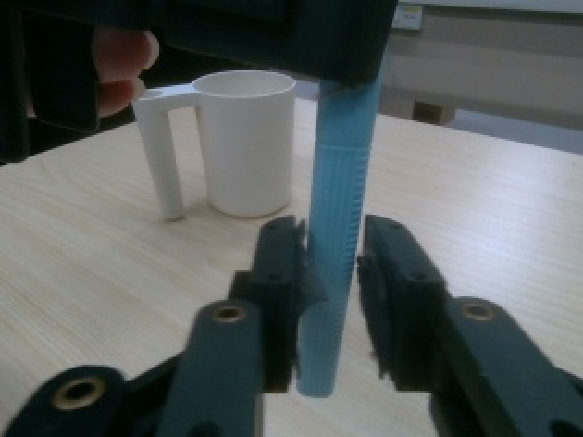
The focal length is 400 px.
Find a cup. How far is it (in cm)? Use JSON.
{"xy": [241, 100], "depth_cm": 26.4}
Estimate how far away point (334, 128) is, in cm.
7.8
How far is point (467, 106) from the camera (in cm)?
162.8
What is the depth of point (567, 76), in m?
1.373
